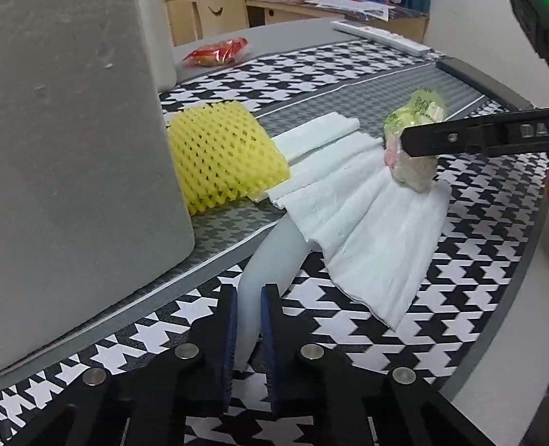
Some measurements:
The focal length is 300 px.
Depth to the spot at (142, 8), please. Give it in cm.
About 21.8cm.
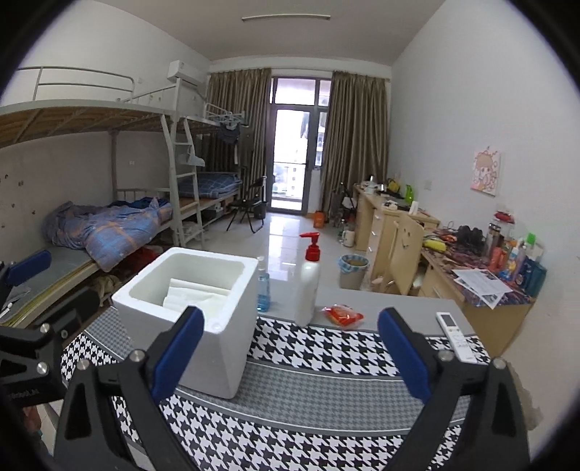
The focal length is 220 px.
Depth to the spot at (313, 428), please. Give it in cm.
About 24.0cm.
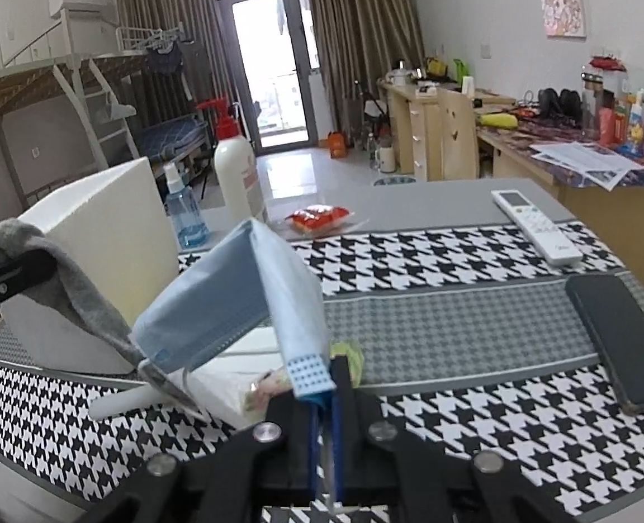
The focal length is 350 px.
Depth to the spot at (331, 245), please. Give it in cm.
About 42.9cm.
